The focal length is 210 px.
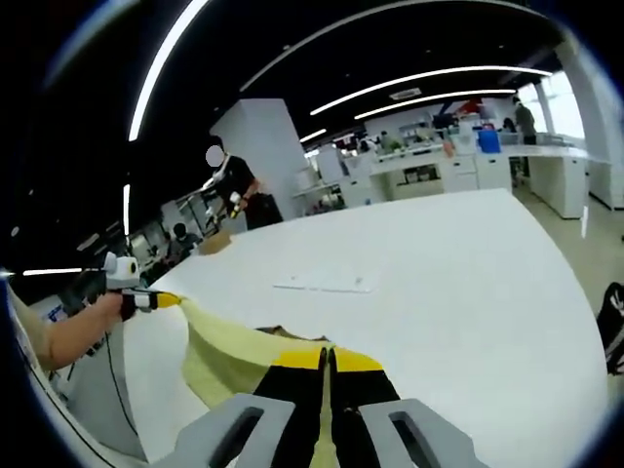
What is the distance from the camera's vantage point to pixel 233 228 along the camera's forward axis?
1625 millimetres

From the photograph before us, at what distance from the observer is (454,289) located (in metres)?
0.295

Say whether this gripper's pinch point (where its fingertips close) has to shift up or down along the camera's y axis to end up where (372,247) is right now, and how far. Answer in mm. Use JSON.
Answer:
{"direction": "up", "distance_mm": 60}

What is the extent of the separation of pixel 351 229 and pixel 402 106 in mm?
5801

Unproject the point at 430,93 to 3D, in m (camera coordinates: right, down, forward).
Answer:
(2.935, -4.213, 3.829)

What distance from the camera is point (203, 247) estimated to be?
1286 millimetres

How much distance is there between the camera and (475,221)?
45.1 cm

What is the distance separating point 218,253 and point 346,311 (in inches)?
43.16

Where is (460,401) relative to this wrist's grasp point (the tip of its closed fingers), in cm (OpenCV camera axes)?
(14.0, 11.1, 1.3)

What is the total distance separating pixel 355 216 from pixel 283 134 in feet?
9.454

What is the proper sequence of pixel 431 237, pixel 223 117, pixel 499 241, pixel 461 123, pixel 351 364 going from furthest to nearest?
1. pixel 223 117
2. pixel 461 123
3. pixel 431 237
4. pixel 499 241
5. pixel 351 364

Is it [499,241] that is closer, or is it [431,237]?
[499,241]

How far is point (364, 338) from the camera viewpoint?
29.4cm

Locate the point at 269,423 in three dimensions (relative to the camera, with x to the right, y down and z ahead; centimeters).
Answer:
(-1.6, 5.3, 4.5)

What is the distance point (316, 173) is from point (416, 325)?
2734 millimetres

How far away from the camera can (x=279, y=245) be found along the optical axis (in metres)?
0.892

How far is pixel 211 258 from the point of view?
1.182m

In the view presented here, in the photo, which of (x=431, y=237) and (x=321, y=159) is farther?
(x=321, y=159)

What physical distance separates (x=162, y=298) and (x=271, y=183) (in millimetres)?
2743

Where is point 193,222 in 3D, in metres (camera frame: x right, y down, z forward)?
(-3.432, -0.696, 4.750)

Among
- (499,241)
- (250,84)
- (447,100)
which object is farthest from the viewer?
(447,100)

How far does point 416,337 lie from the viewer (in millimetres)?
249

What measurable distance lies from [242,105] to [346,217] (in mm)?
2825

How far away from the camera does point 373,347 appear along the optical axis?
27.0cm

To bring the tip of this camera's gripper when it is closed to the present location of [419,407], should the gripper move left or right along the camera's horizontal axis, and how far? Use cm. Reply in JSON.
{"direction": "right", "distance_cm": 2.0}

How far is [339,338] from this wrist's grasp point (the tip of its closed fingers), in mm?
212

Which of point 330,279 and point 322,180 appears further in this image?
point 322,180
